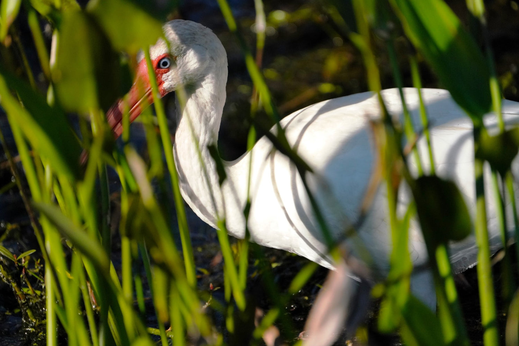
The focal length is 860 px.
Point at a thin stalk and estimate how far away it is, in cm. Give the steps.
Location: (173, 178)
Endpoints: (146, 49), (194, 285)
Size in pixels = √((194 − 146)² + (285 − 49)²) = 241 px
Actual size ≈ 16.0 cm
Depth = focal length × actual size / size in pixels = 860 × 16.0 / 241 = 57.1 cm
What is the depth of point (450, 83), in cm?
52.6
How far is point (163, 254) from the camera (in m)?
0.512
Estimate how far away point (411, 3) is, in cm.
51.4
